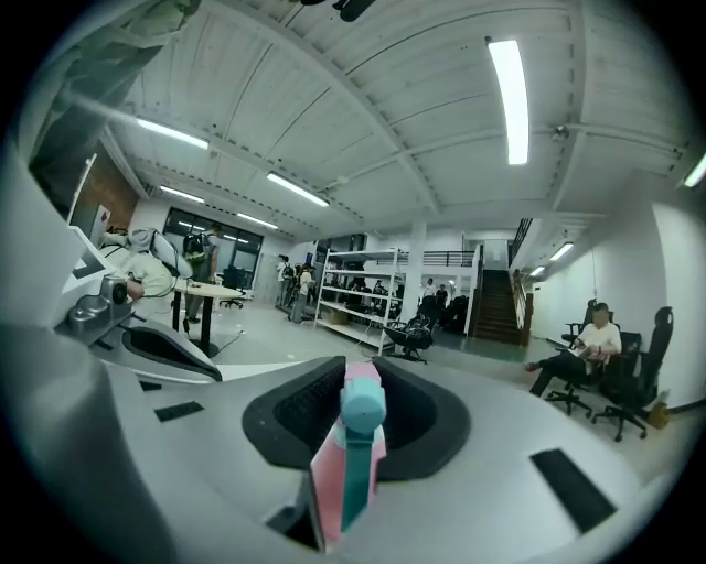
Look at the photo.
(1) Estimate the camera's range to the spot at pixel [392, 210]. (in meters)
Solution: 3.446 m.
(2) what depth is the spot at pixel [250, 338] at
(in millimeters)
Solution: 2324 mm.
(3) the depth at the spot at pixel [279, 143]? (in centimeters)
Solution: 188.3 cm.
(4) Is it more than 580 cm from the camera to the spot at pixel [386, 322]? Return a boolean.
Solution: False
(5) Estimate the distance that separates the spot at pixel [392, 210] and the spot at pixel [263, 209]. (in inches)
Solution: 134.5 in.
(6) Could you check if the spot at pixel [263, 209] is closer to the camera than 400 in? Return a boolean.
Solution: True
